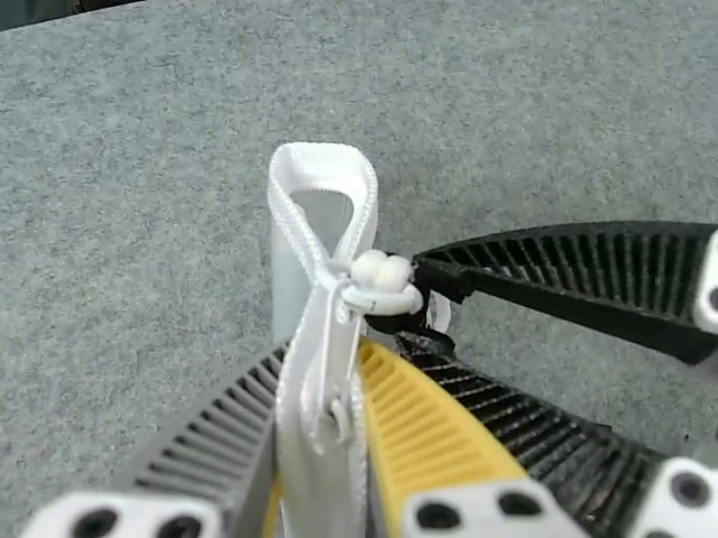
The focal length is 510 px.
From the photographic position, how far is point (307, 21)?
0.443 meters

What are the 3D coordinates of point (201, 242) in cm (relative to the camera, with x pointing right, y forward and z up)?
(-10.7, 34.2, 1.9)

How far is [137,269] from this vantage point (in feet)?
1.073

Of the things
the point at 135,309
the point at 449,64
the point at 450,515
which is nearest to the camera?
the point at 450,515

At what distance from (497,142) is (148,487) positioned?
0.404m

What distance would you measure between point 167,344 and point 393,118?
24.8cm

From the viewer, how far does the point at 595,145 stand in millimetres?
447

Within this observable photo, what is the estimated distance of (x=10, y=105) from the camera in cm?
35.8

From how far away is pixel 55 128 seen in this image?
14.06 inches

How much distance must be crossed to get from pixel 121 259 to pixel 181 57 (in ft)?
0.584

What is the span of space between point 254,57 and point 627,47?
0.370 meters

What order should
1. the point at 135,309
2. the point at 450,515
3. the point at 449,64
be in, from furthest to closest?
the point at 449,64 > the point at 135,309 > the point at 450,515

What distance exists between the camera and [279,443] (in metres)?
0.098

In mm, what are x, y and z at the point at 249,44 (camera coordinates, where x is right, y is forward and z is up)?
(-91, 421, 187)

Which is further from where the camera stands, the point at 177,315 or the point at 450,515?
the point at 177,315

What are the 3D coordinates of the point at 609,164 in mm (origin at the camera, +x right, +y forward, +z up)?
(216, 440, 92)

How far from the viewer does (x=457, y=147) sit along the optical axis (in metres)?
0.417

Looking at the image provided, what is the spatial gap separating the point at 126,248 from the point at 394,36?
29.5cm

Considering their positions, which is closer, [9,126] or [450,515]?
[450,515]

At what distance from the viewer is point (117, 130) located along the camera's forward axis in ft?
1.200

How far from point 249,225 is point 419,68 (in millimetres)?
214

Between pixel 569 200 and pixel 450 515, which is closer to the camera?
pixel 450 515

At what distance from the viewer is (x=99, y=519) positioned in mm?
71
